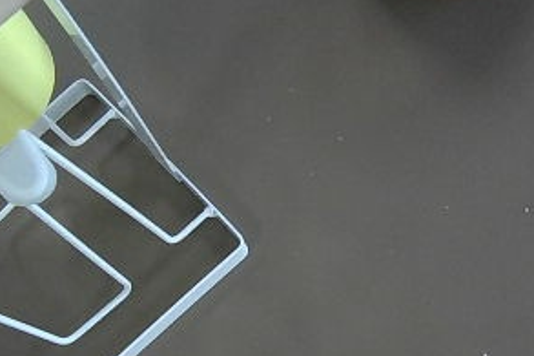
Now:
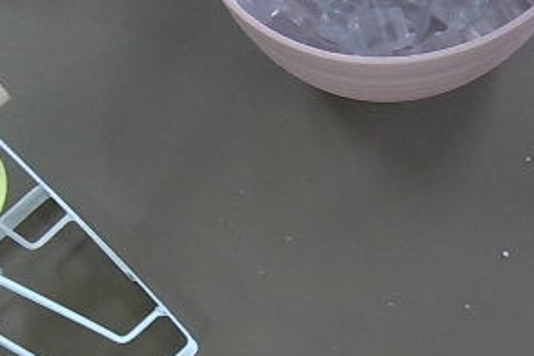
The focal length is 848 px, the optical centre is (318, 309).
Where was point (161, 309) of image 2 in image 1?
[211, 209]
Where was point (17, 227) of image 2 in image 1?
[59, 121]
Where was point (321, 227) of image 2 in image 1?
[375, 125]
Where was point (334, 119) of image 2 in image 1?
[387, 13]
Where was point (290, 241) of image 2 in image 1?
[343, 140]
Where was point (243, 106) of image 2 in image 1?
[291, 0]
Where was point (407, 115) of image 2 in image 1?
[464, 10]
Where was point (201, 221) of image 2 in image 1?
[249, 119]
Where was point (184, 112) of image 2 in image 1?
[230, 5]
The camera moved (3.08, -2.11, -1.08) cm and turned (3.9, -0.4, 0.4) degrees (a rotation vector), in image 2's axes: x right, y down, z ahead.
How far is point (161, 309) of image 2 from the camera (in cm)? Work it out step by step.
In image 1: (211, 209)
Lens distortion: small
With the camera's turn undone = (211, 209) rotated by (-3.9, 0.4, -0.4) degrees = (217, 268)
Disparity in x = 217 - 161 = 56 px
Pixels from centre = 217 - 318 = -101 px
Depth = (focal length · move right - pixels from centre · move ahead) / disparity = (848 · 3.08 - (-101) · (-1.08)) / 56 = (2611.84 - 109.08) / 56 = 2502.76 / 56 = 44.7 cm
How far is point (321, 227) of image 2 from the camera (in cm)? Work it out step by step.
In image 1: (375, 125)
Lens distortion: small
With the camera's turn undone = (375, 125) rotated by (-3.9, 0.4, -0.4) degrees = (379, 184)
Disparity in x = 379 - 321 = 58 px
Pixels from centre = 379 - 318 = 61 px
Depth = (focal length · move right - pixels from centre · move ahead) / disparity = (848 · 3.08 - 61 · (-1.08)) / 58 = (2611.84 - (-65.88)) / 58 = 2677.72 / 58 = 46.2 cm
